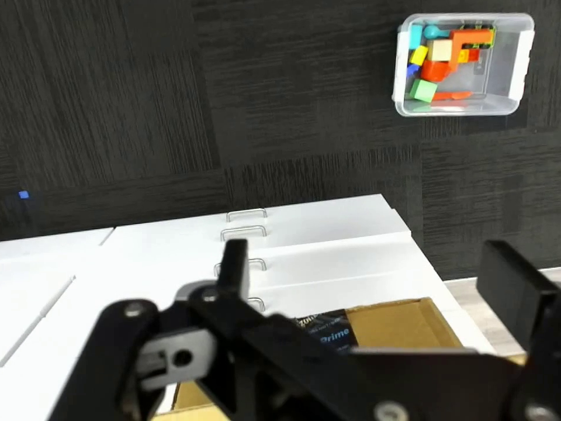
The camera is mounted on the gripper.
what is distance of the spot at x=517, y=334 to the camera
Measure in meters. Roughly 0.133 m.
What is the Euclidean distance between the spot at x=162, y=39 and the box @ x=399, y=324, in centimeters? 106.7 cm
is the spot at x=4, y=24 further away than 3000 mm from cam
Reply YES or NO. NO
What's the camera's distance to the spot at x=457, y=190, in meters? Somewhere near 1.384 m.
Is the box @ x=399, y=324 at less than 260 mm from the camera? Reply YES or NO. NO
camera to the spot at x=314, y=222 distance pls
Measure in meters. It's about 1.107 m away.
